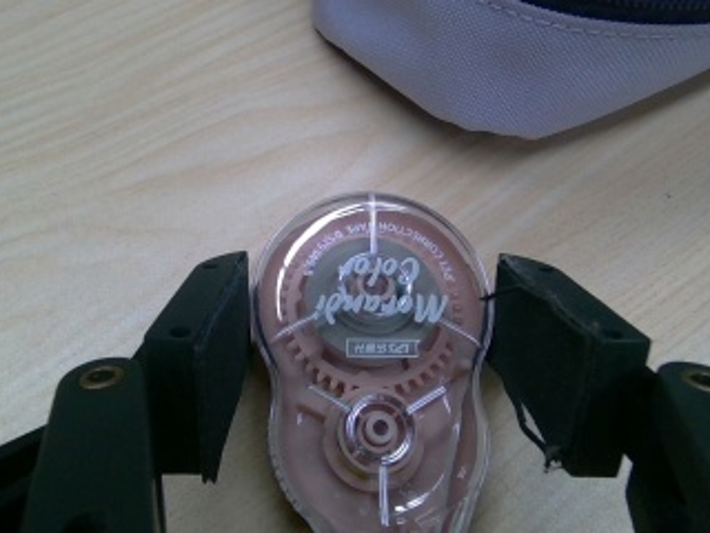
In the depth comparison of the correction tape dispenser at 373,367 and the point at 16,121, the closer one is the correction tape dispenser at 373,367.
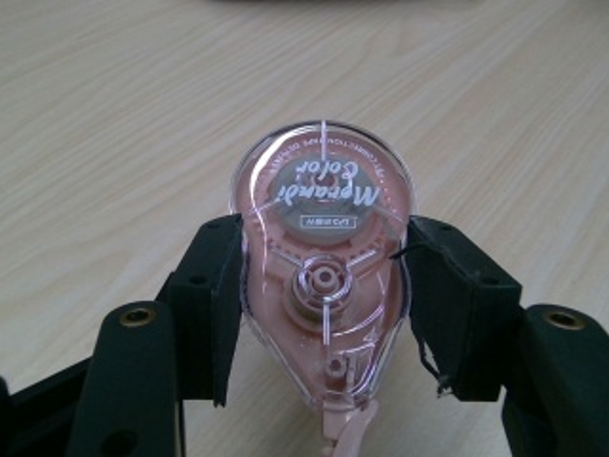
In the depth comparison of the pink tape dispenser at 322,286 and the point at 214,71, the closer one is the pink tape dispenser at 322,286.
